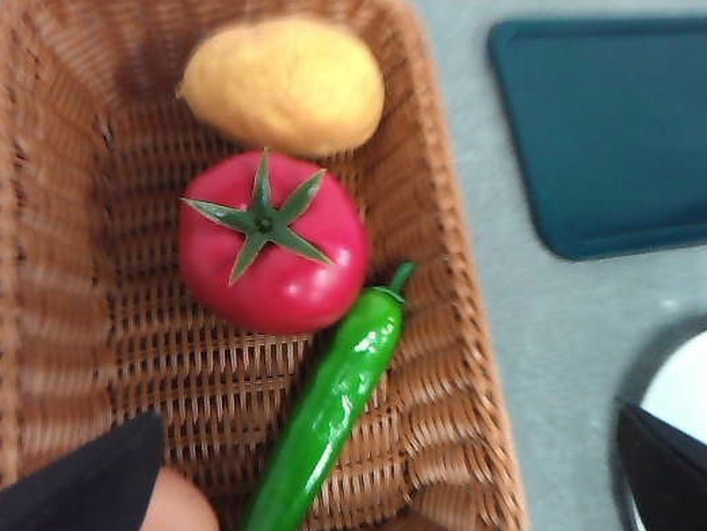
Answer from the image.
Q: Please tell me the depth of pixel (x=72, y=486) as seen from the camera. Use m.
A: Measured from the camera, pixel (x=72, y=486) is 0.095 metres away.
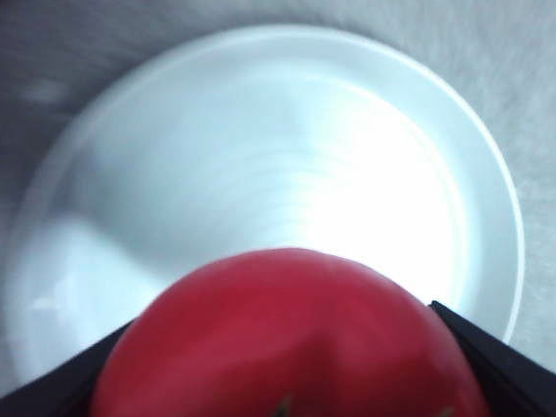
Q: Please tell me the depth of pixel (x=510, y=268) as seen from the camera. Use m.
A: Measured from the camera, pixel (x=510, y=268) is 0.182 metres away.
